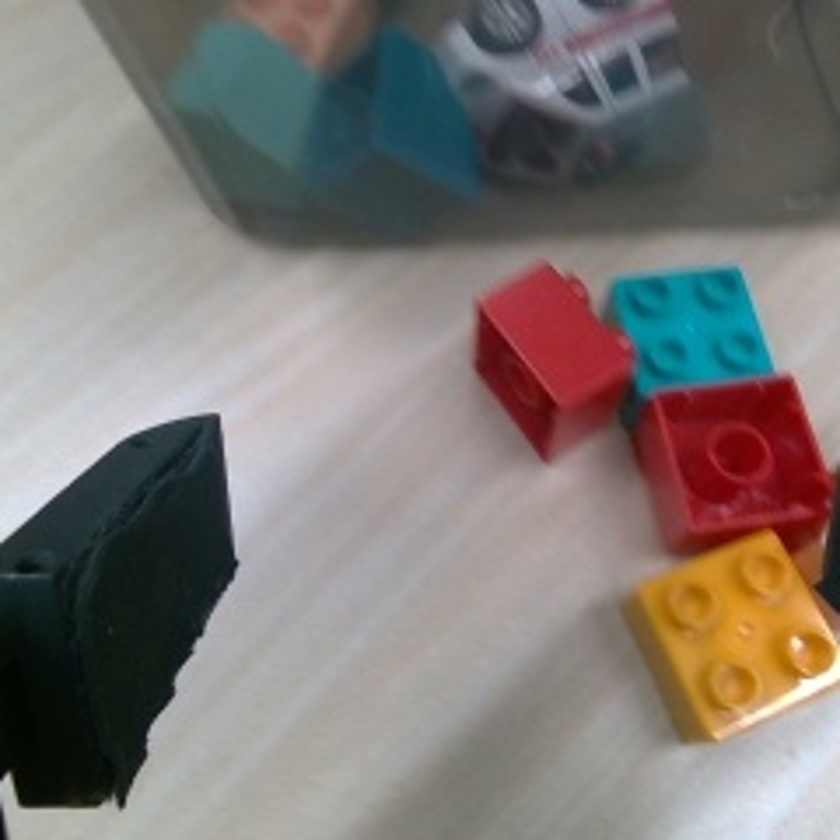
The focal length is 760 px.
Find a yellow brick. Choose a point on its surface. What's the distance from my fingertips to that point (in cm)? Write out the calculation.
Where the fingertips would meet: pixel (526, 471), depth ≈ 11.4 cm
Yellow brick: pixel (743, 656), depth ≈ 14.5 cm
Forward = object depth − fingertip depth = 14.5 − 11.4 = 3.1 cm
Right of the fingertips ≈ 4.4 cm
Down from the fingertips ≈ 3.8 cm
Total distance = √(forward² + right² + down²) = √(3.1² + 4.4² + 3.8²) = 6.6 cm
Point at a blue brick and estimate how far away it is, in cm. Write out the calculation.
Location: (687, 309)
Edge pixels: (659, 274), (696, 383)
Size in the image = √((696 − 659)² + (383 − 274)²) = 115 px
Actual size ≈ 2.7 cm
Distance = focal length × actual size / size in the image = 760 × 2.7 / 115 = 17.8 cm
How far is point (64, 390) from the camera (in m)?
0.190
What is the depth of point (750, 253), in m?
0.205
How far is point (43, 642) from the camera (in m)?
0.063
